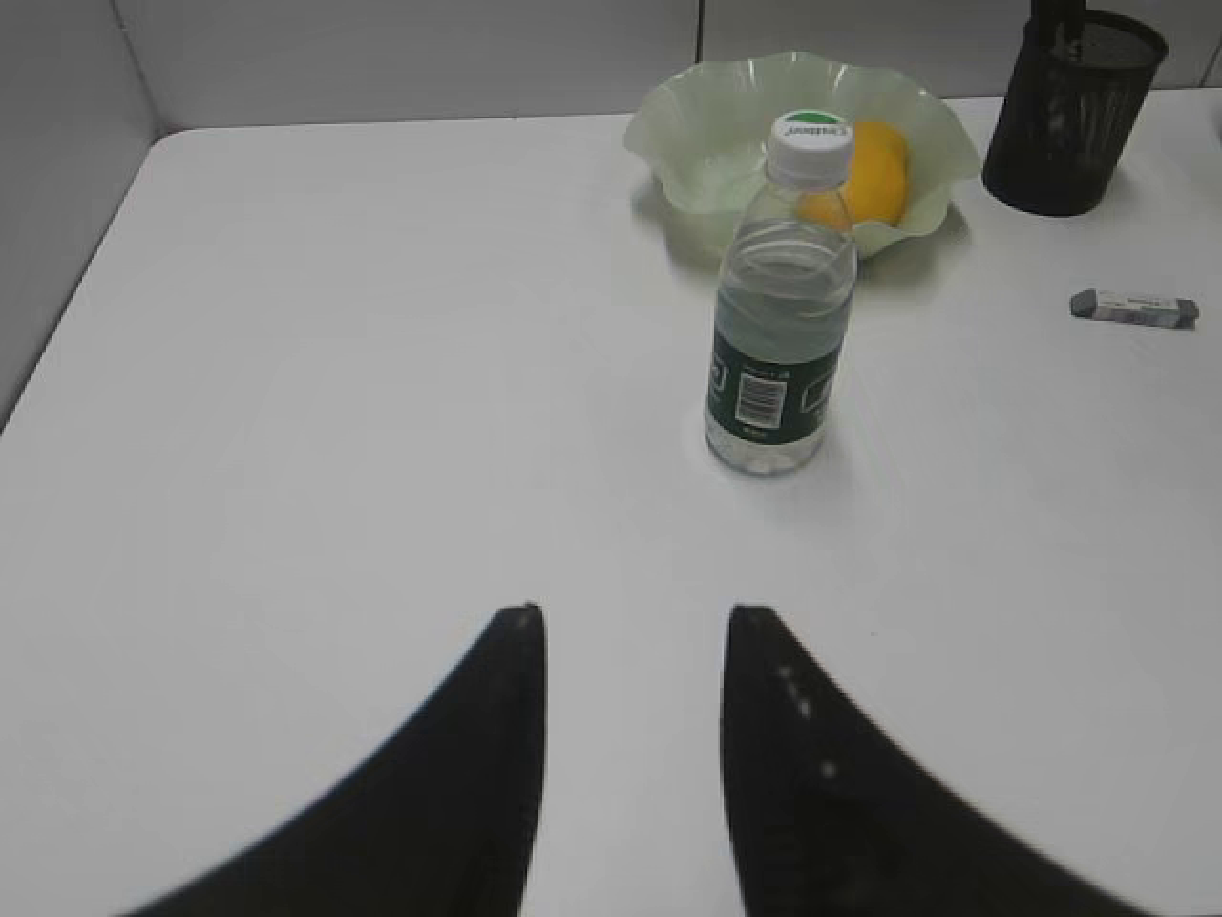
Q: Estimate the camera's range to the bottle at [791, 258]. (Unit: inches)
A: Close to 15.0 inches.
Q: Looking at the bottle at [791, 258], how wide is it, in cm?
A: I'd put it at 5.4 centimeters.
